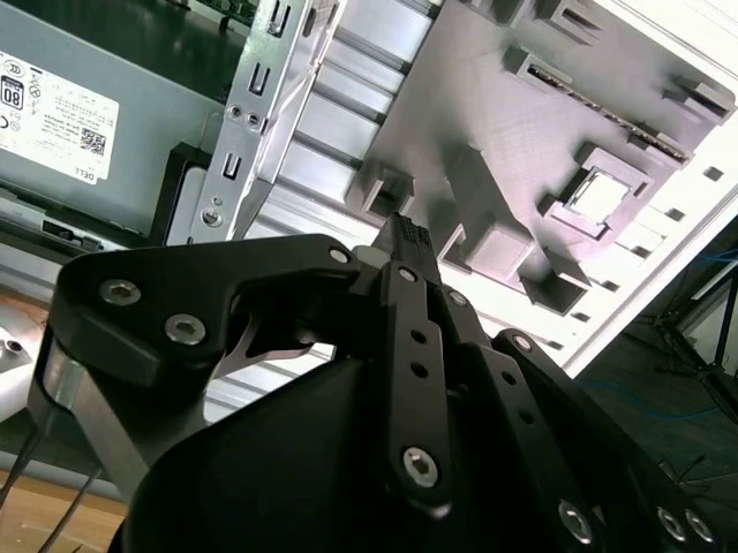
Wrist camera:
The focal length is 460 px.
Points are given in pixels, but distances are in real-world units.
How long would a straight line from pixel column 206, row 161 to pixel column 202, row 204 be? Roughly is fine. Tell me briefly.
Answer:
Roughly 2cm.
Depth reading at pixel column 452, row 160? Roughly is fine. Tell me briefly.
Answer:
It's about 35cm away.
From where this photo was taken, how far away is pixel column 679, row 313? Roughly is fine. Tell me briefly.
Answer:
Its depth is about 136cm.
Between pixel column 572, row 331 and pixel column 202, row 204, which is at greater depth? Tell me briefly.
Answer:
The farther one is pixel column 572, row 331.
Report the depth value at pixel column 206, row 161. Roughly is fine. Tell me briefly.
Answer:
It's about 19cm away.
